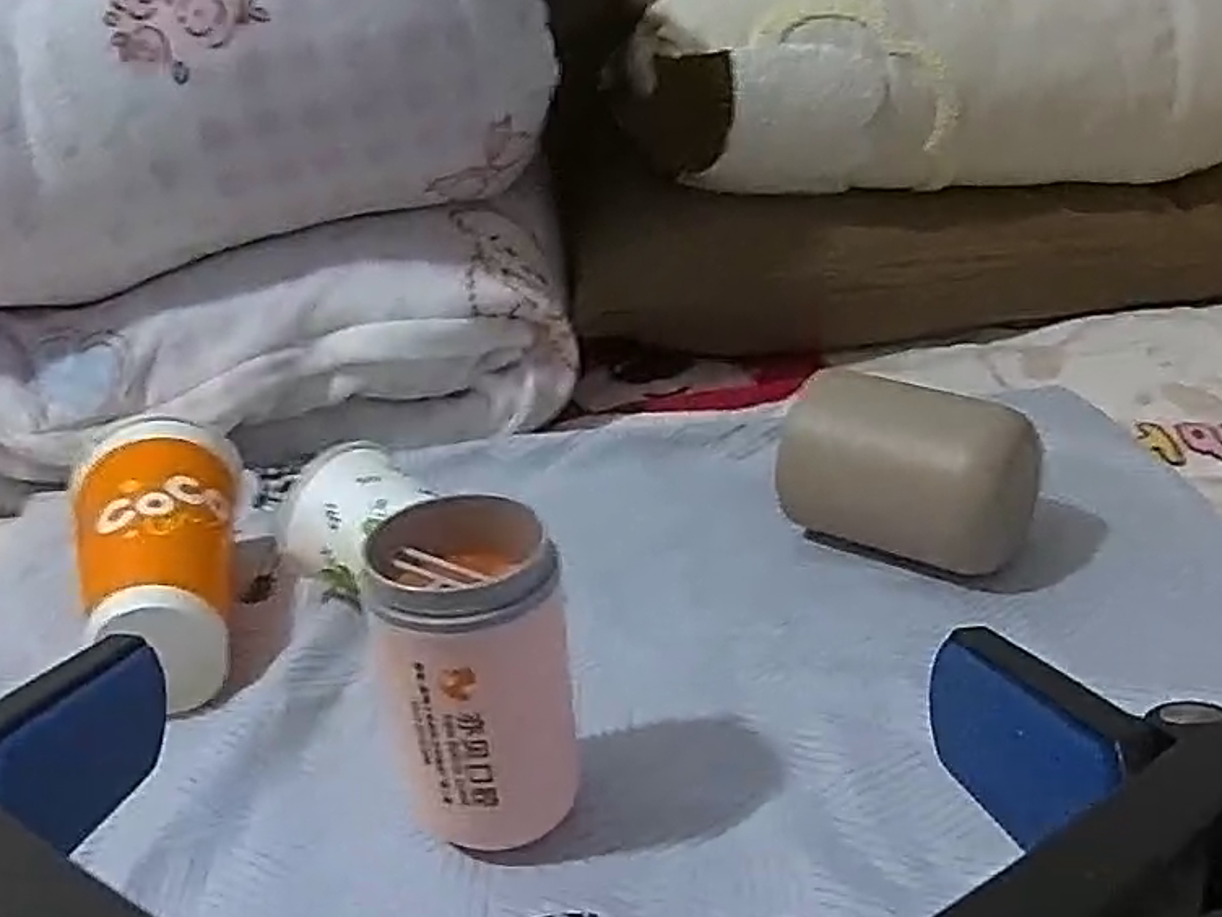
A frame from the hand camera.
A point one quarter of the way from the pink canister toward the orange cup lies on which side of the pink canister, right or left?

Left

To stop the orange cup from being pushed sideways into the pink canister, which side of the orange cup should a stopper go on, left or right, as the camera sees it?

Right

